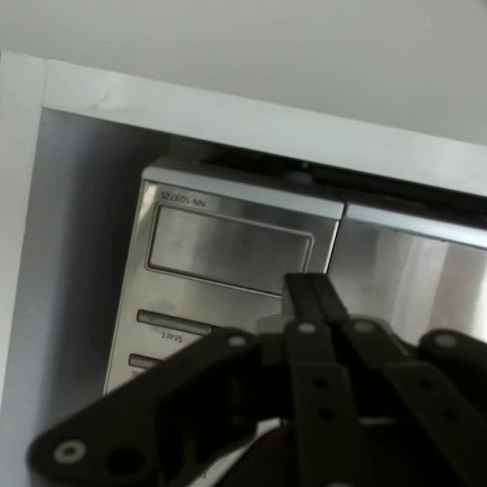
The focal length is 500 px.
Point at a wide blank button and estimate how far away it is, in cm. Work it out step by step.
Pixel: (230, 246)
Opposite edges: (153, 236), (304, 267)
Span in the image = sqrt((304 - 153)^2 + (267 - 236)^2) = 154 px
Real span: about 6.5 cm
Depth = focal length * real span / span in the image = 500 * 6.5 / 154 = 21.1 cm
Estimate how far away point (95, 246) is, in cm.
31.8
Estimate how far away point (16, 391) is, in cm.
23.9
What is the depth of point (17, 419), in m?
0.248
